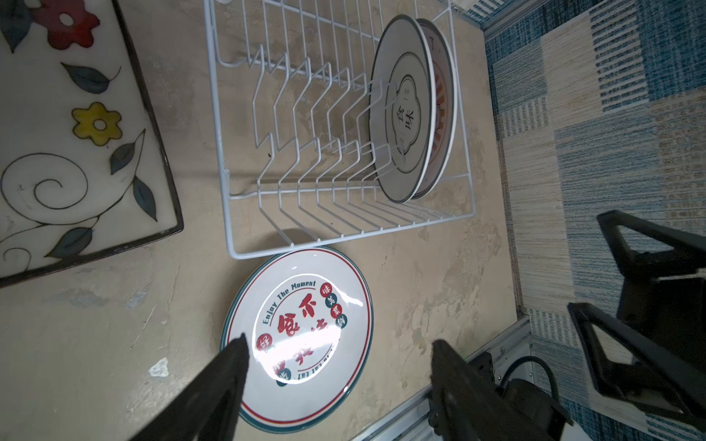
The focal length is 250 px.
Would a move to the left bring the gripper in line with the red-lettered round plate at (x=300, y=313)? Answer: Yes.
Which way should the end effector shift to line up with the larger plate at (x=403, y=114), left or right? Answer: Right.
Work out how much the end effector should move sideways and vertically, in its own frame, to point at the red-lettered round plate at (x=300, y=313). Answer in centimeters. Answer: 4.6 centimeters left, 15.5 centimeters down.
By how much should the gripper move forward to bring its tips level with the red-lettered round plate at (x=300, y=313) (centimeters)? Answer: ~16.3 centimeters.
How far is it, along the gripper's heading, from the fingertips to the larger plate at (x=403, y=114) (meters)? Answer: ~0.270 meters.
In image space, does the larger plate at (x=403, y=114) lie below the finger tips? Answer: No.
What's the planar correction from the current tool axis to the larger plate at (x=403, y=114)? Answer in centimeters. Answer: 8.5 centimeters right, 5.3 centimeters up.
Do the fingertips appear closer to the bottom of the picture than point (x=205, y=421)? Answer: No.
